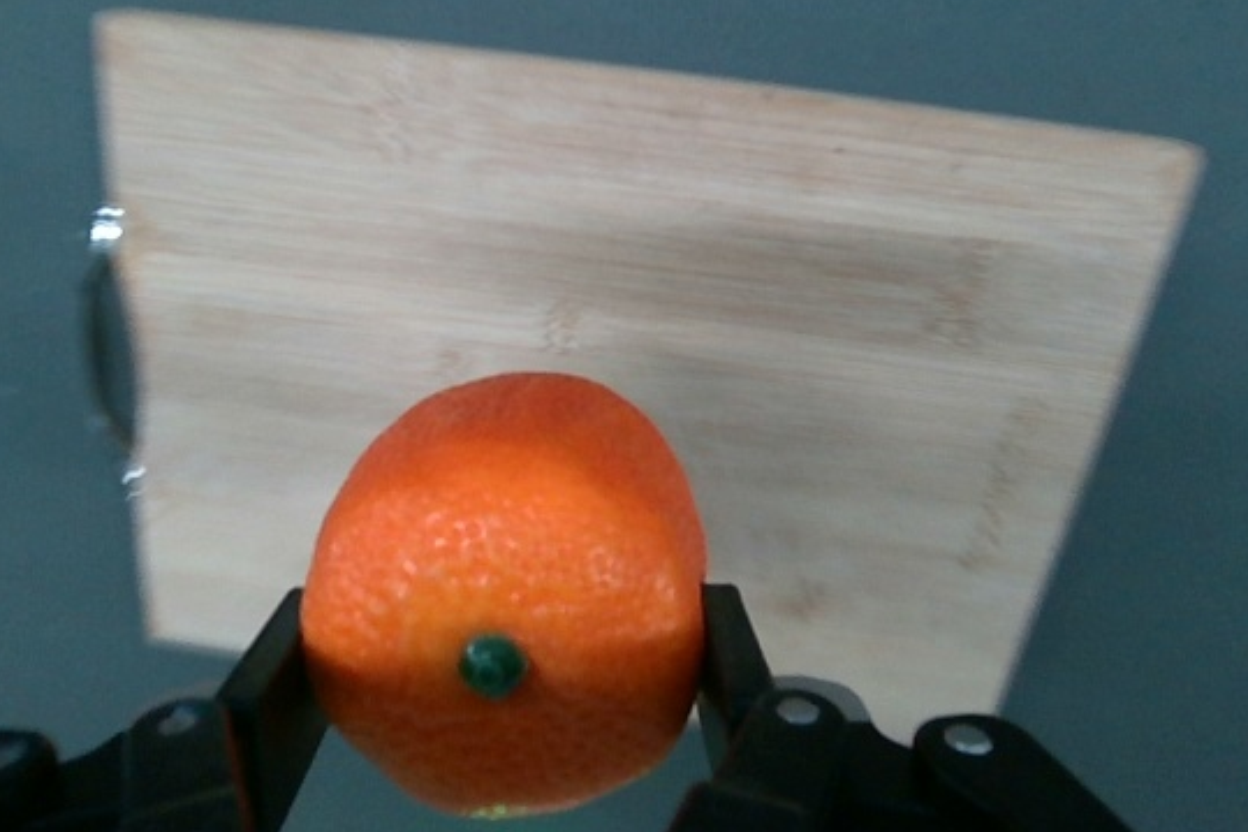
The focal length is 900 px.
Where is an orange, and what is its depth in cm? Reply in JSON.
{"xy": [505, 626], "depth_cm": 12.5}
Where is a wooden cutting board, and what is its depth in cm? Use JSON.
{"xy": [871, 309], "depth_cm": 28.4}
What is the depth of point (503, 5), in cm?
27.1
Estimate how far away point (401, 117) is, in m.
0.28
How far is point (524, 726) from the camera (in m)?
0.13
